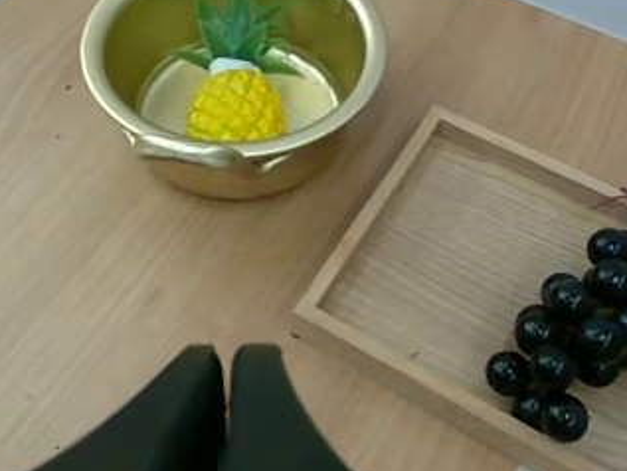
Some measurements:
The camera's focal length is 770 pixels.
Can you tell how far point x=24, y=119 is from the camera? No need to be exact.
Along the camera's viewing axis, point x=24, y=119 is 47 centimeters out.
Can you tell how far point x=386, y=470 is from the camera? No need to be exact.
Along the camera's viewing axis, point x=386, y=470 is 36 centimeters out.
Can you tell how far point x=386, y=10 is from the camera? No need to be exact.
Along the camera's viewing axis, point x=386, y=10 is 53 centimeters out.
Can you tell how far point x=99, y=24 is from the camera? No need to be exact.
Along the camera's viewing axis, point x=99, y=24 is 42 centimeters out.
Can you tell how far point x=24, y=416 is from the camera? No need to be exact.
Along the camera's viewing axis, point x=24, y=416 is 37 centimeters out.
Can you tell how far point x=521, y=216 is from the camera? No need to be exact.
Along the camera's viewing axis, point x=521, y=216 is 43 centimeters out.
